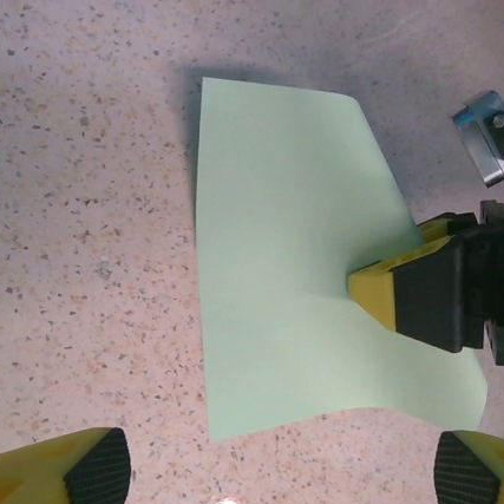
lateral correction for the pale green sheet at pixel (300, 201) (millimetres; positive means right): 10
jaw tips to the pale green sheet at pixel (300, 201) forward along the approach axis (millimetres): 193
